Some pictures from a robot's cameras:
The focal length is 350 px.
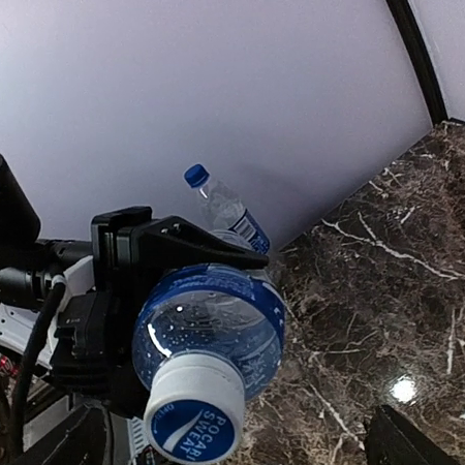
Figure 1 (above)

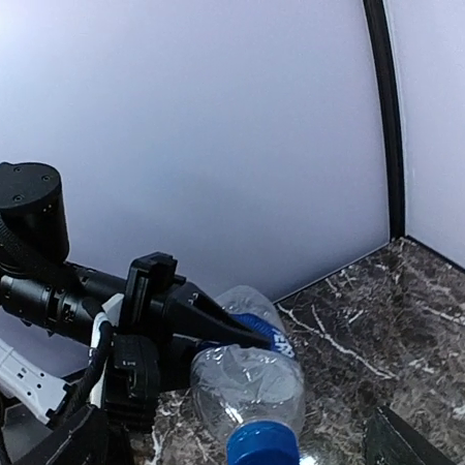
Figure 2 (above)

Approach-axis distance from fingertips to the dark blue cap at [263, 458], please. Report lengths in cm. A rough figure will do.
1 cm
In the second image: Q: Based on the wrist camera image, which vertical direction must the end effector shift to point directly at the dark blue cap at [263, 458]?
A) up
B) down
B
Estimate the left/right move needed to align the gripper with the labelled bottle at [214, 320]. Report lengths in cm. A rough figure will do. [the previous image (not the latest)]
1 cm to the left
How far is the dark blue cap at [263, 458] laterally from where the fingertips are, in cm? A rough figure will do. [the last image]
1 cm to the right
